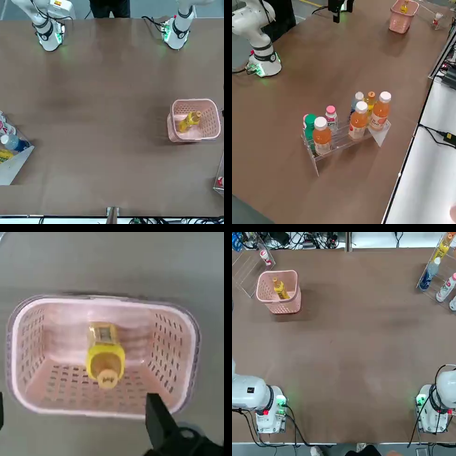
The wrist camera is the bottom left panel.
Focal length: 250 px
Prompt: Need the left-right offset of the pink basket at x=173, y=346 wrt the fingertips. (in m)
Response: For the fingers to line up with the pink basket at x=173, y=346, the hand should shift 0.155 metres to the right.

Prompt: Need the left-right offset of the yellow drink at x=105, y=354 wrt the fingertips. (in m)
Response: For the fingers to line up with the yellow drink at x=105, y=354, the hand should shift 0.029 metres to the right.

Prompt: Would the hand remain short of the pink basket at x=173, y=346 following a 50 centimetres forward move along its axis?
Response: no

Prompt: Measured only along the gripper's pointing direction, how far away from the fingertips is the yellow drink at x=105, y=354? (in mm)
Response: To be level with the yellow drink at x=105, y=354, the gripper must still advance 216 millimetres.

